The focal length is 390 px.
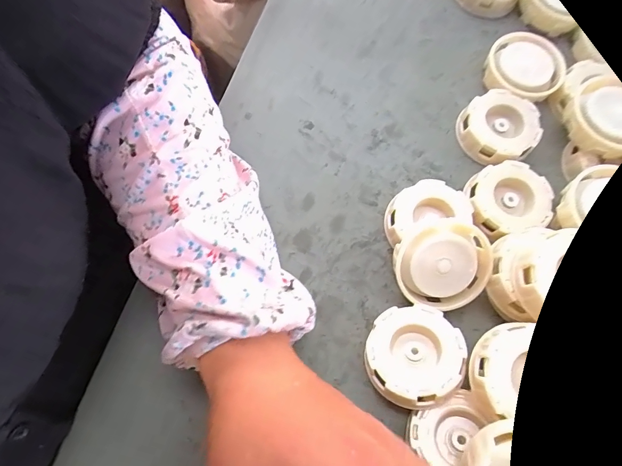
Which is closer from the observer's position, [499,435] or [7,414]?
[7,414]

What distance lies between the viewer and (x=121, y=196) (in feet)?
0.76

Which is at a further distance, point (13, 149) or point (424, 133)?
point (424, 133)

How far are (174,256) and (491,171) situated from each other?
0.784ft

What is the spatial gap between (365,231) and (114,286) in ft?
0.59

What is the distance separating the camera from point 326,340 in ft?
0.90

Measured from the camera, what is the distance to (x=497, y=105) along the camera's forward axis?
1.063ft

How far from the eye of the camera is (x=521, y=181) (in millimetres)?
301

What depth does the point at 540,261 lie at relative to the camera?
0.779 feet

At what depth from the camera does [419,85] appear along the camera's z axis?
0.34 m

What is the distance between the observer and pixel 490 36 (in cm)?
36.6

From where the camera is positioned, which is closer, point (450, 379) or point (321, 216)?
point (450, 379)

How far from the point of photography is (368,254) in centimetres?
29.4

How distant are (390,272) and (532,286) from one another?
92 mm

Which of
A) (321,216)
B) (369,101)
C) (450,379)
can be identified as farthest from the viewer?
(369,101)

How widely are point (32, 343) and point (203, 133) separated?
0.456 feet

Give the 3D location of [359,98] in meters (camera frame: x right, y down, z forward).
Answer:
(0.041, -0.114, 0.331)

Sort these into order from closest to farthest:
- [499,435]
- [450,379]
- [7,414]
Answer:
[7,414]
[499,435]
[450,379]

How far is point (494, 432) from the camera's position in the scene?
20.8cm

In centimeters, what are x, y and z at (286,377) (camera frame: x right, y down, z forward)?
(-1.2, 7.2, 19.4)

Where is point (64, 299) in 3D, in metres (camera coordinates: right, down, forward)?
(-0.124, 0.033, 0.197)

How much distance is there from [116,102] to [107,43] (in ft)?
0.11

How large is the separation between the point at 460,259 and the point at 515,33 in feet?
0.75
